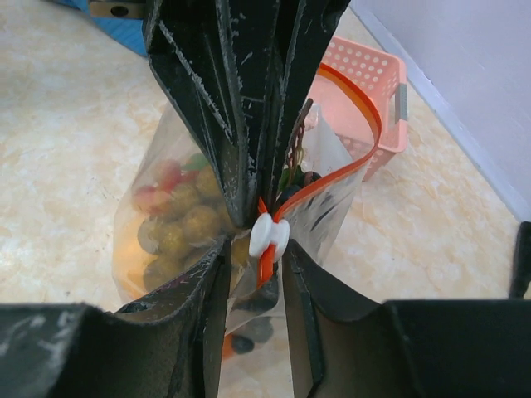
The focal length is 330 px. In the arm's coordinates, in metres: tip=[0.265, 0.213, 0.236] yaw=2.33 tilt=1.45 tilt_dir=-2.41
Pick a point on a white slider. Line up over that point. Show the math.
White slider: pixel (268, 232)
Going straight down, the gripper lands at: (257, 245)
Offset right in the picture ≈ -0.004 m
Offset up in the picture ≈ -0.013 m (measured in the arm's xy plane; from this camera angle, the point appears above the landing spot)
Picture right, in the arm's axes = (cos(yaw), sin(yaw)) = (cos(2.33), sin(2.33)) = (-0.688, 0.725)
Picture up, in the arm's axes = (-sin(yaw), cos(yaw)) = (-0.725, -0.688)
Move = offset right × picture right + offset up × picture up = -0.004 × (-0.688, 0.725) + (-0.013) × (-0.725, -0.688) = (0.012, 0.006) m
Goal = tip + move = (0.265, 0.213) + (0.012, 0.006) = (0.277, 0.219) m
Distance to move = √(0.012² + 0.006²) = 0.013 m
Lined up already (within 0.02 m)? 0.013 < 0.02, so yes
